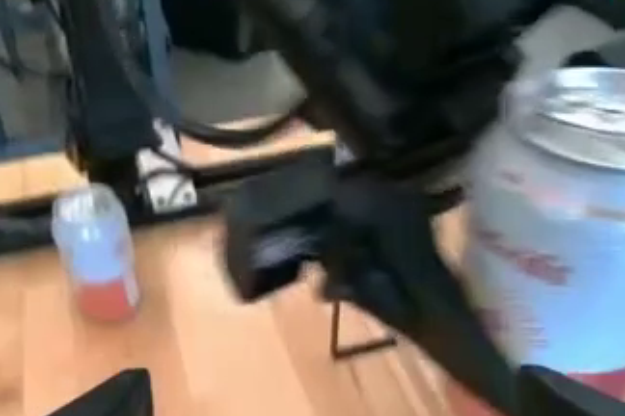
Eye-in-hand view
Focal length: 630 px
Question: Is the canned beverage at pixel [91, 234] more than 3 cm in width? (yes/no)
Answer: Yes

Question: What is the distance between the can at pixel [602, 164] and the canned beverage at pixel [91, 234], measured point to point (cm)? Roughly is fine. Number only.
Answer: 45

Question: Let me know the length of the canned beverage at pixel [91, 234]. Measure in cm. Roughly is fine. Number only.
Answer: 13

